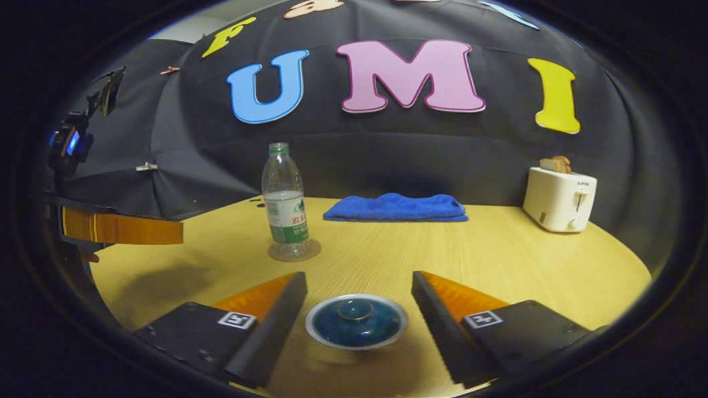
The estimated depth of pixel (366, 170) from the camera is 62.8 cm.
The estimated depth of pixel (493, 140) from the camera is 47.1 cm.
The estimated depth of pixel (466, 281) from the camera is 25.4 cm.
